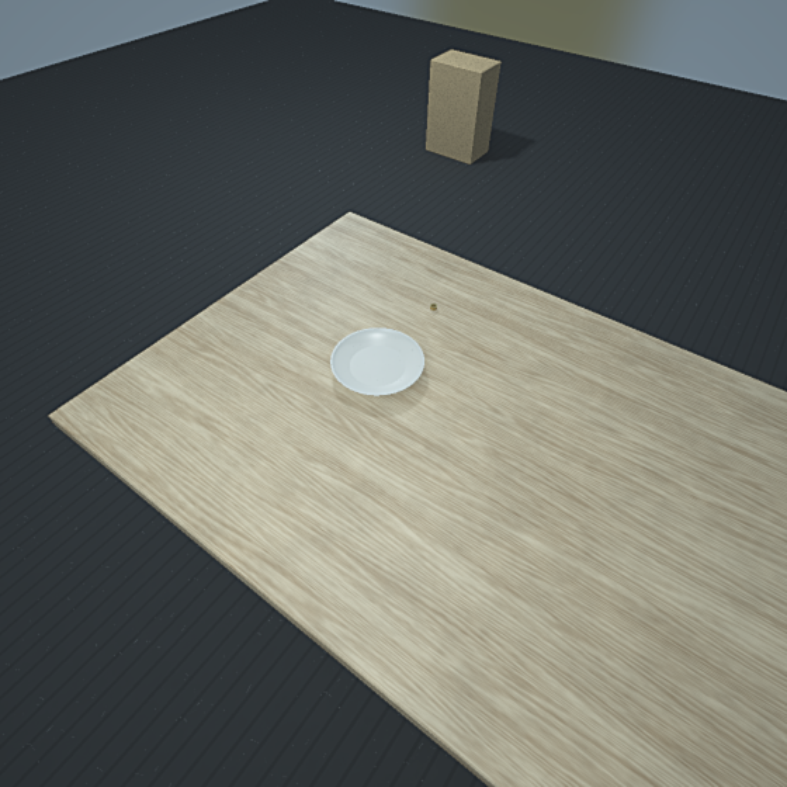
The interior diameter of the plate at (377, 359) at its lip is 150 mm.
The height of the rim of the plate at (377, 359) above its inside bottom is 14 mm.
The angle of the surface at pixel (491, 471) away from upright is 90 degrees.
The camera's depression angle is 49 degrees.
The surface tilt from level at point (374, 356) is 0 degrees.
